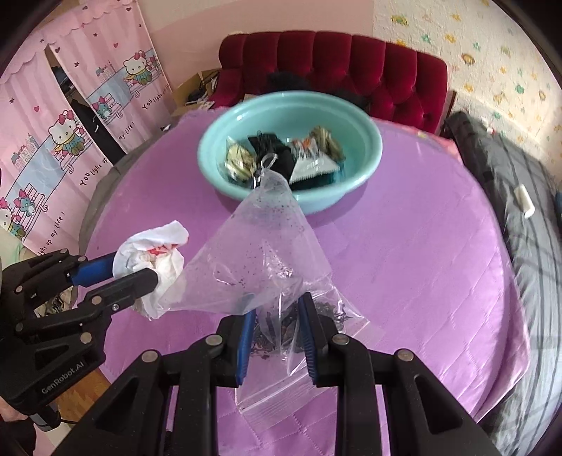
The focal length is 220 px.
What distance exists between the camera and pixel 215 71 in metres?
0.991

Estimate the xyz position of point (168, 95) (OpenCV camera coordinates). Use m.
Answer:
(-0.809, -1.104, 1.179)

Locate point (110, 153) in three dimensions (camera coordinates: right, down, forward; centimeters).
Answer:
(-98.0, -52.6, 90.2)

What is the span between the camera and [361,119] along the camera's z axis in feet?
0.946

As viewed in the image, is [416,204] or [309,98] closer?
[416,204]

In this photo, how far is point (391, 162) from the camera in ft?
1.148

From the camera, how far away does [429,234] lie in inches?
10.84

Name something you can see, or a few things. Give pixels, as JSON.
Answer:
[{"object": "headboard", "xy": [334, 60]}]

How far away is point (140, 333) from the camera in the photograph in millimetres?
269

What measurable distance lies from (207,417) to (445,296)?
0.318 m

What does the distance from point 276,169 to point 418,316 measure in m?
0.301

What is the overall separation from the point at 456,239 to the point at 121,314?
571 mm

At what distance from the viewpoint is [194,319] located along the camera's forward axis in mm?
274

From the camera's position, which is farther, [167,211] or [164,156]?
[164,156]

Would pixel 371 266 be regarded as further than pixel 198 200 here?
No

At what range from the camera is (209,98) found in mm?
929

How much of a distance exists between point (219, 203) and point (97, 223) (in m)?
0.314

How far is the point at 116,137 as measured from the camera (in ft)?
2.993
